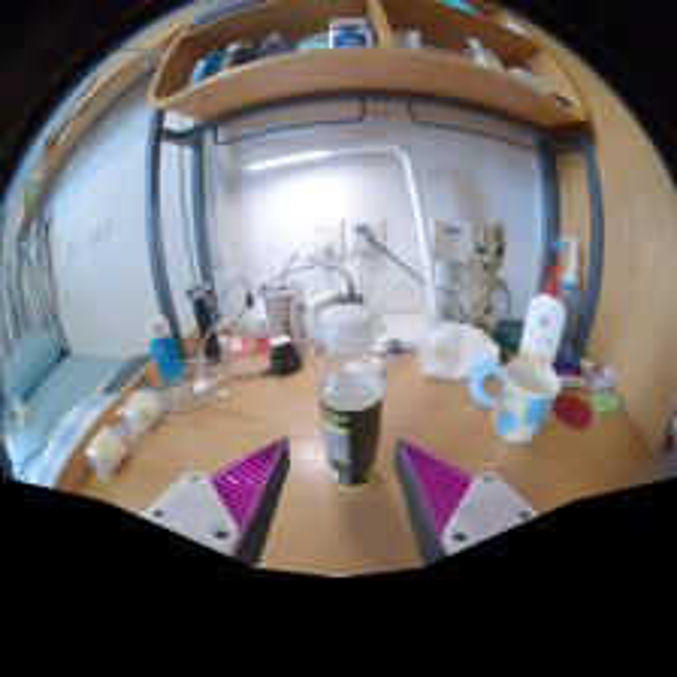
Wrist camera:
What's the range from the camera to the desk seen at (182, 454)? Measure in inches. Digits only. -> 10.9
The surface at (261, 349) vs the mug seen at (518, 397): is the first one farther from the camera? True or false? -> true
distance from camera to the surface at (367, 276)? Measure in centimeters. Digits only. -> 62.9
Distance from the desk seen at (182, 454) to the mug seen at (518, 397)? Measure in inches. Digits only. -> 17.3
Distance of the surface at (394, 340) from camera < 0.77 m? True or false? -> true
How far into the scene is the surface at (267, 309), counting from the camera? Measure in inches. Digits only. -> 21.2
